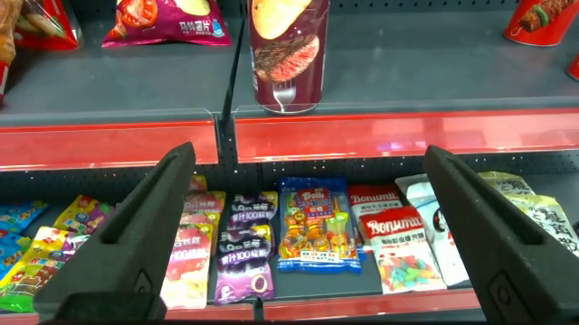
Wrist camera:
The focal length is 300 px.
**How far does the point at (513, 116) lie from the point of view of this shot? (in cm)**
Looking through the camera, the point at (513, 116) is about 27.9 cm away.

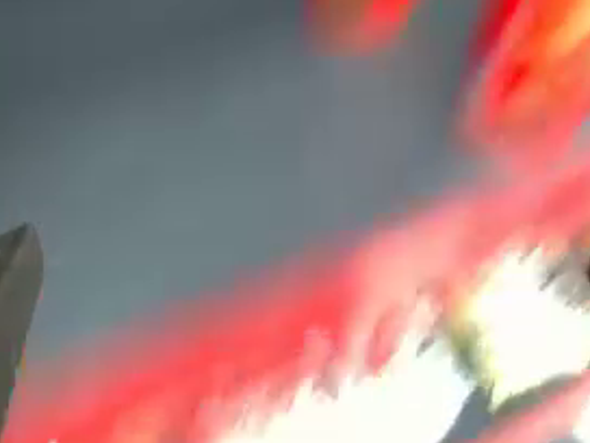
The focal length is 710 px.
**How far does the point at (11, 255) lie from the point of view of this shot? (in cm)**
Looking through the camera, the point at (11, 255) is about 11.3 cm away.

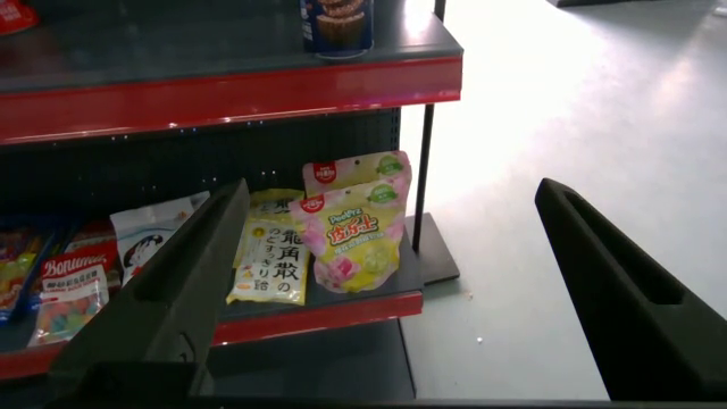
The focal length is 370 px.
**How far does the point at (255, 274) lie from the point of view of this shot? (in cm)**
Looking through the camera, the point at (255, 274) is about 66.0 cm away.

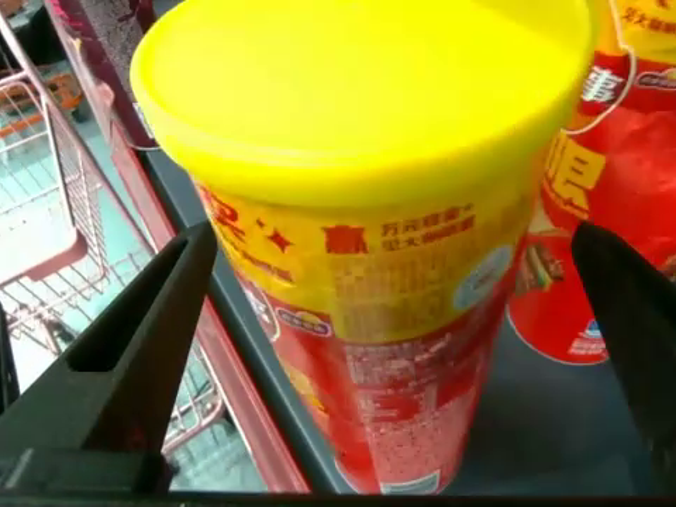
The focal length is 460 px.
**How far does the point at (411, 449) lie from the point of view of this shot? (in cm)**
Looking through the camera, the point at (411, 449) is about 14.9 cm away.

